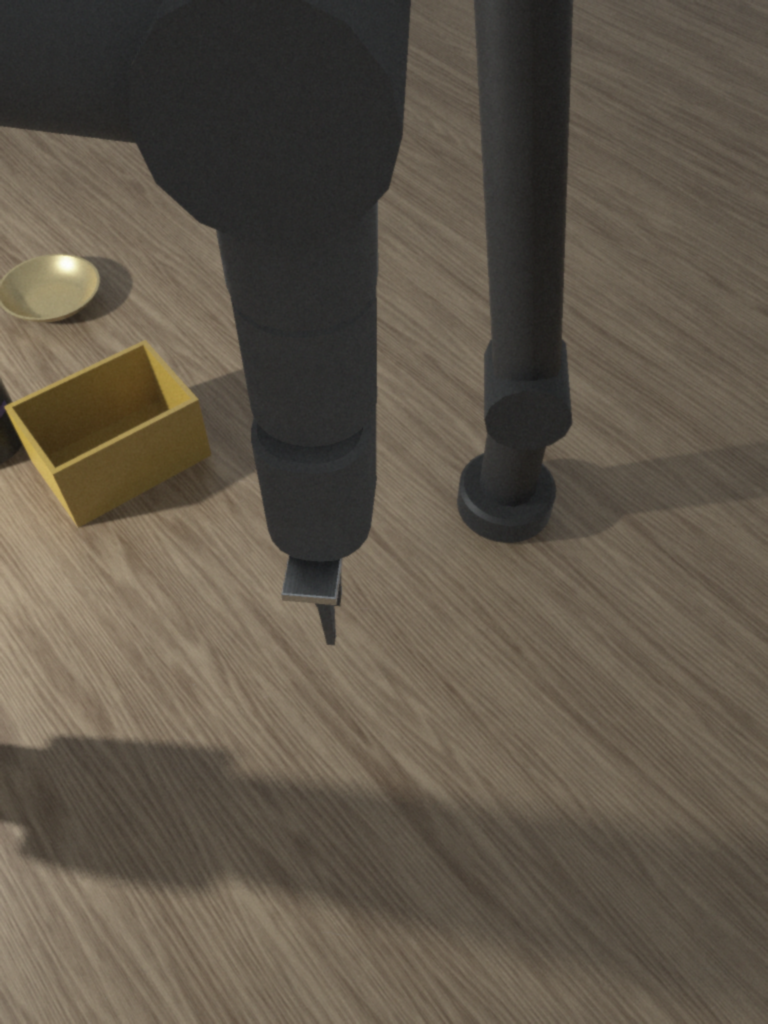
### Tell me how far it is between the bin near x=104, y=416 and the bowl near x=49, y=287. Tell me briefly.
My estimate is 23.6 centimetres.

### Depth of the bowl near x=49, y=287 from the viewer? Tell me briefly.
Close to 100.5 centimetres.

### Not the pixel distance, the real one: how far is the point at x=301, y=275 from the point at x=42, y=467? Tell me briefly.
Straight line: 61.7 centimetres.

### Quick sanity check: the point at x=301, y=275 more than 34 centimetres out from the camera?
no

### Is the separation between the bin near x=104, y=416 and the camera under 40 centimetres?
no

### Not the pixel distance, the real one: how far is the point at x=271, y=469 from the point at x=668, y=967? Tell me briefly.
Close to 49.3 centimetres.

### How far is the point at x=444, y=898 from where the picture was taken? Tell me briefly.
About 62.3 centimetres from the camera.

